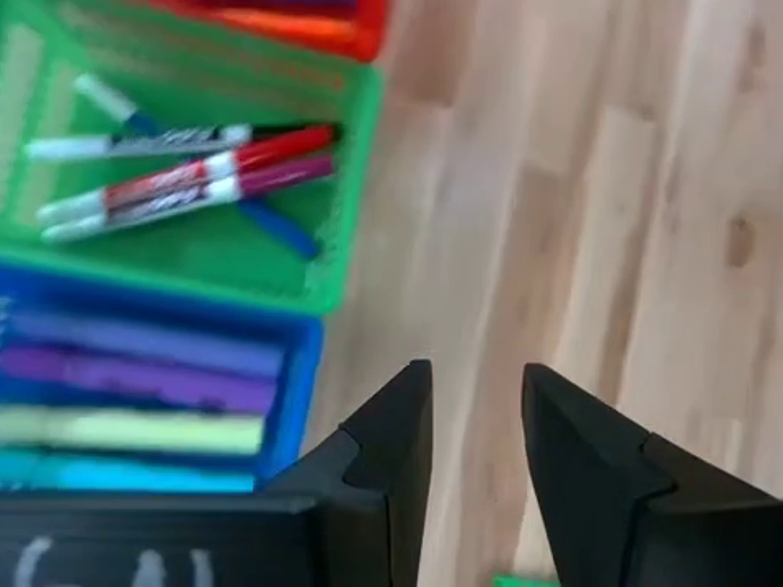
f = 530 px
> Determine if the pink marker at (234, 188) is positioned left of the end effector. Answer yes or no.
Yes
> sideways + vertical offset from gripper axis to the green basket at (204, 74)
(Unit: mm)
Aligning the claw with the green basket at (204, 74) in the gripper's own frame takes 121 millimetres to the left and 70 millimetres up.
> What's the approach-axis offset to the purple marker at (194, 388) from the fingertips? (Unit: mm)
Moving straight along its axis, the tool tip reaches the level of the purple marker at (194, 388) after 117 millimetres.
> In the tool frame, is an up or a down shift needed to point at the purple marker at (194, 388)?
To aim directly at the purple marker at (194, 388), the end effector must shift, in its own frame, down.
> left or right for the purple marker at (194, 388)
To bring the tool in line with the purple marker at (194, 388), nudge it left.
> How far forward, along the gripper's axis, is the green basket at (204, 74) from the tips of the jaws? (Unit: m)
The approach depth from the fingertips to the green basket at (204, 74) is about 0.171 metres.
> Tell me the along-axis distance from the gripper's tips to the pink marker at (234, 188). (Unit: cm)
The axial distance from the jaws to the pink marker at (234, 188) is 15.0 centimetres.
